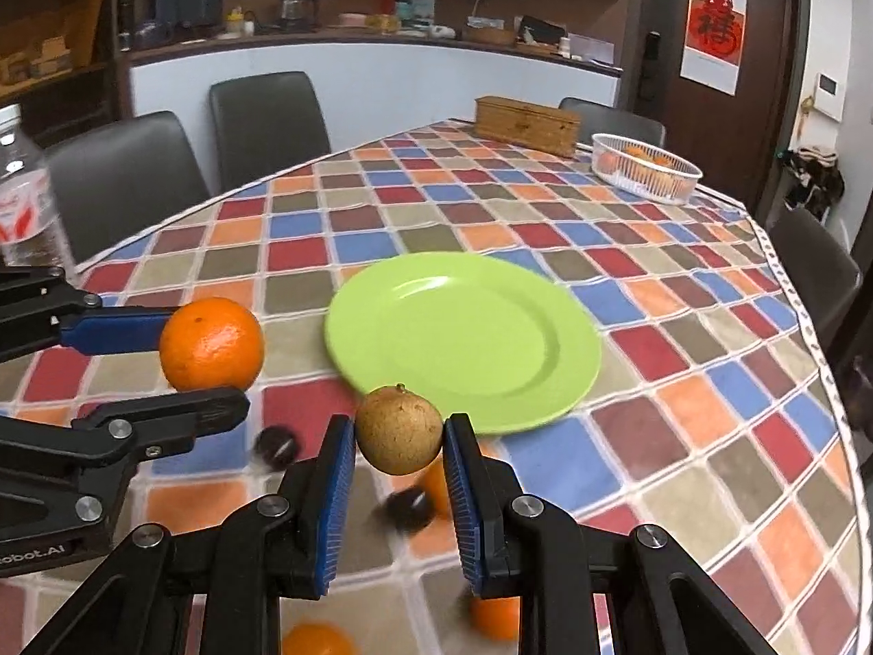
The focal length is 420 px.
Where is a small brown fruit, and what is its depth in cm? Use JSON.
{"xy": [398, 429], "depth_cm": 10.8}
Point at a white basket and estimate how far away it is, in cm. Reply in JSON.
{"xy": [668, 181], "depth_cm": 67.4}
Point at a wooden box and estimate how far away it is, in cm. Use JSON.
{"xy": [546, 129], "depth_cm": 86.8}
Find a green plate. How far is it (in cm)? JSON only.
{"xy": [481, 336], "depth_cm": 34.0}
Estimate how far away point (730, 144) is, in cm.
162.5
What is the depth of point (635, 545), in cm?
6.0
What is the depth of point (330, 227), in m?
0.499
